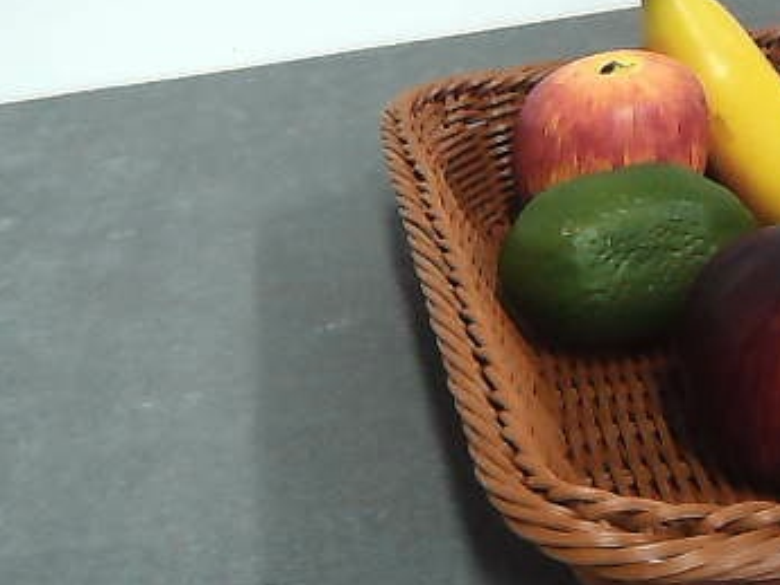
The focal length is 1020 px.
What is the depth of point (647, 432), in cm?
30.3
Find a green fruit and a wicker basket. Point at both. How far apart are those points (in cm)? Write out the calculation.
Green fruit: pixel (602, 258), depth ≈ 31.1 cm
Wicker basket: pixel (643, 554), depth ≈ 20.3 cm
Difference across the image ≈ 7.6 cm
Depth difference = 31.1 − 20.3 = 10.8 cm
Straight-line distance = √(difference across the image² + depth difference²) = √(7.6² + 10.8²) = 13.2 cm
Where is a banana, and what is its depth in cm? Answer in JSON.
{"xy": [778, 156], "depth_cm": 35.2}
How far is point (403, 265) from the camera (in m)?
0.435
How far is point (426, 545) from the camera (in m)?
0.293
